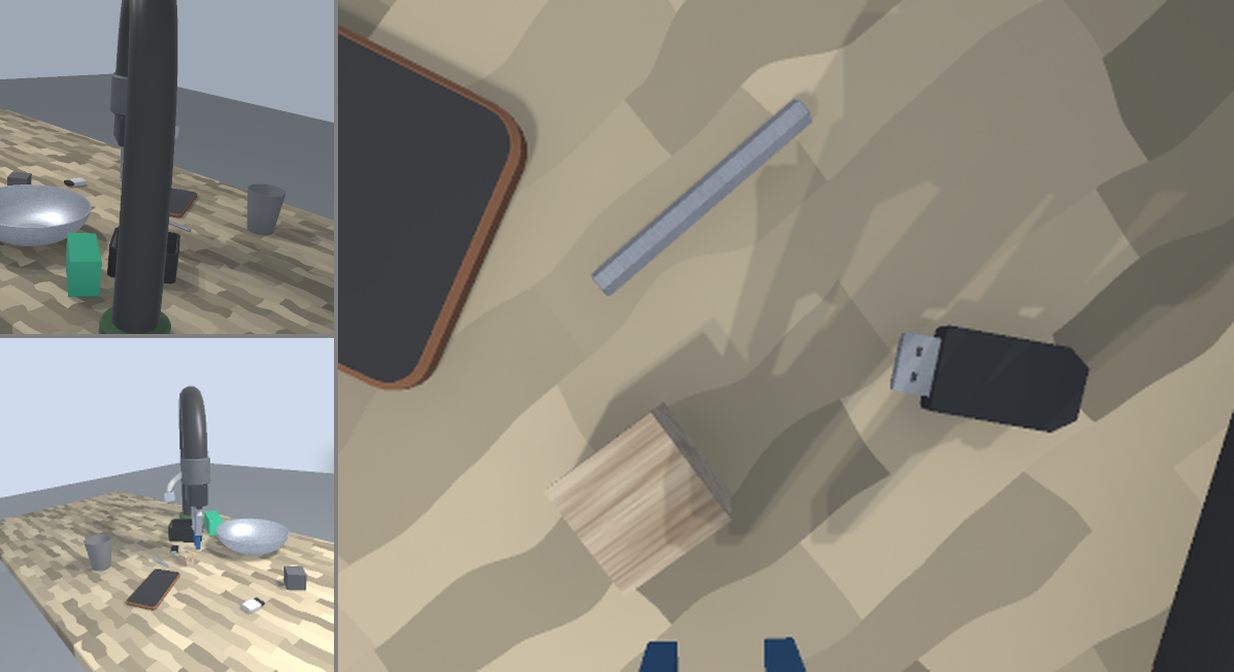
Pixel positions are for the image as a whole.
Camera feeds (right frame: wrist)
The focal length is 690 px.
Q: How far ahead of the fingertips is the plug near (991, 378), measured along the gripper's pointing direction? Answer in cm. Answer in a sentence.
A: The approach depth from the fingertips to the plug near (991, 378) is about 2.7 cm.
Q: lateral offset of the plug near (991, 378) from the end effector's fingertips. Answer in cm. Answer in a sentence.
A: Relative to the jaws, the side-to-side position of the plug near (991, 378) is 6.4 cm to the right.
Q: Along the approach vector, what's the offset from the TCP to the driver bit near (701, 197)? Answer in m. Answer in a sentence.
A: The remaining forward travel before the fingers are even with the driver bit near (701, 197) is 0.033 m.
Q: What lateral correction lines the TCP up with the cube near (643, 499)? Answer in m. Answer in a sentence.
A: With respect to the gripper tips, the lateral displacement of the cube near (643, 499) is 0.016 m to the left.
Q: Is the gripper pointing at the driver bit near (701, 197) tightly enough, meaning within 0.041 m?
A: no
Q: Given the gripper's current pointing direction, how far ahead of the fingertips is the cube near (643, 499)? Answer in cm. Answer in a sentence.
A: To be level with the cube near (643, 499), the gripper must still advance 0.9 cm.
